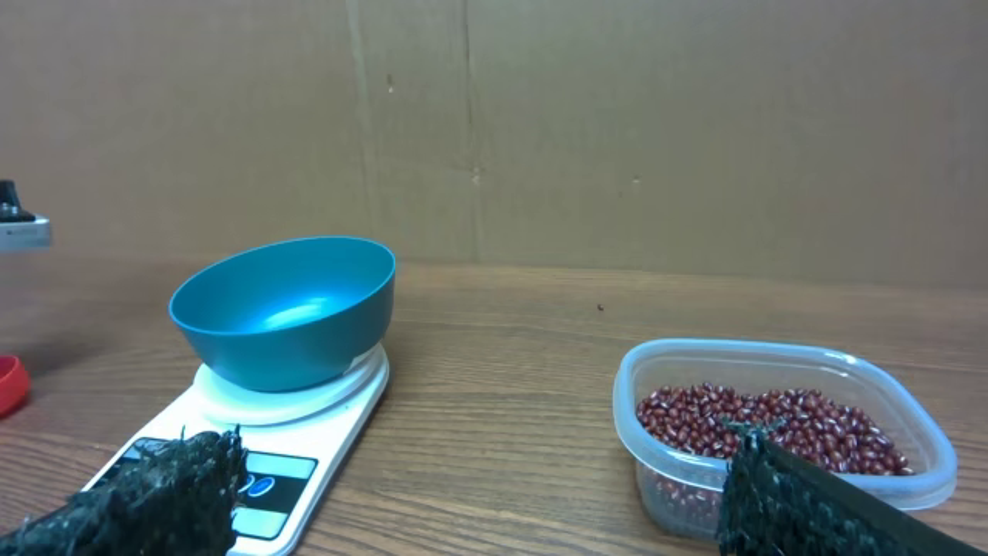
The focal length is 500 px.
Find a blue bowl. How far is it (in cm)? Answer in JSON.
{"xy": [283, 311], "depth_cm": 45.2}
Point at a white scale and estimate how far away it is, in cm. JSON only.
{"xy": [300, 425], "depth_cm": 35.0}
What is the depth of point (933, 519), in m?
0.284
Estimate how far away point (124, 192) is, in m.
0.744
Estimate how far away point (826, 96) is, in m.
0.493
